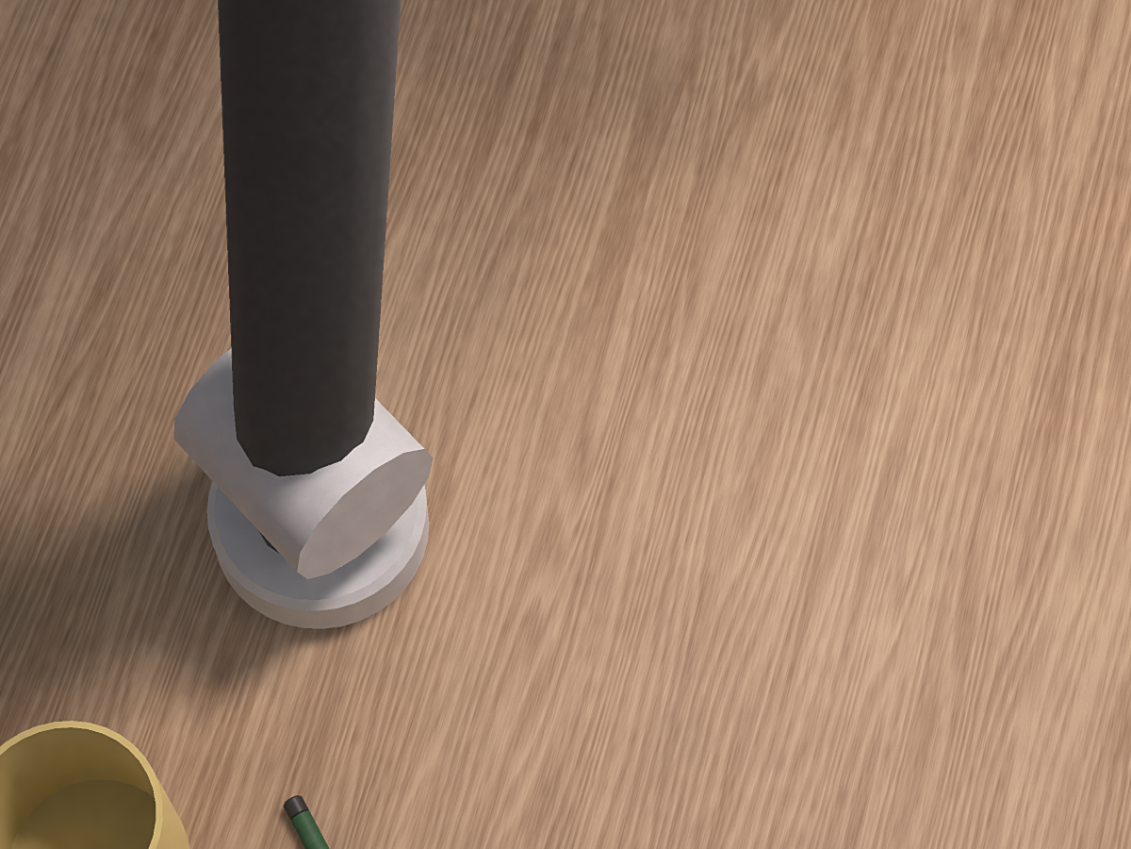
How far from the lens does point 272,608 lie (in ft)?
3.940

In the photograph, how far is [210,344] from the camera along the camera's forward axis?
1.280 meters

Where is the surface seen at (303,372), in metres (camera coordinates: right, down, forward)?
(-0.107, -0.021, 1.019)

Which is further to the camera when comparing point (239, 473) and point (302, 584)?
point (302, 584)

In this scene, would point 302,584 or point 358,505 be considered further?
point 302,584

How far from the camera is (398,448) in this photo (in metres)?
1.110

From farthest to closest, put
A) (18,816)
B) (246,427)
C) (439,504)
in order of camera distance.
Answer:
(439,504) > (18,816) > (246,427)

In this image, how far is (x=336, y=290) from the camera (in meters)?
0.968

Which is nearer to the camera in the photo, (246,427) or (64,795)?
(246,427)

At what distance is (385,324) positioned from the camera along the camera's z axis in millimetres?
1285

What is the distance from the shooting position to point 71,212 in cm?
131.0

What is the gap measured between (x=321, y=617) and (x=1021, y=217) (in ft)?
1.391

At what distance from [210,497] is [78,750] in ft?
0.471

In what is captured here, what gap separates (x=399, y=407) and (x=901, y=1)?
0.361 meters

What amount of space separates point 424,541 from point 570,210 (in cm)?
20.4

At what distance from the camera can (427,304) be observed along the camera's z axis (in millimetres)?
1290

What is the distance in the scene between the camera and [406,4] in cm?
136.1

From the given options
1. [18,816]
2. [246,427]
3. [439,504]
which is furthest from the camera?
[439,504]

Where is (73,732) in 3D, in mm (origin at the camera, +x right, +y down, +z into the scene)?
(-219, 137, 1113)

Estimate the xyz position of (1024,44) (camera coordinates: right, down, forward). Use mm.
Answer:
(248, -205, 1353)

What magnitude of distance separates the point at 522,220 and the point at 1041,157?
0.912 ft

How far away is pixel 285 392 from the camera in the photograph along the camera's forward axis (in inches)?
40.78
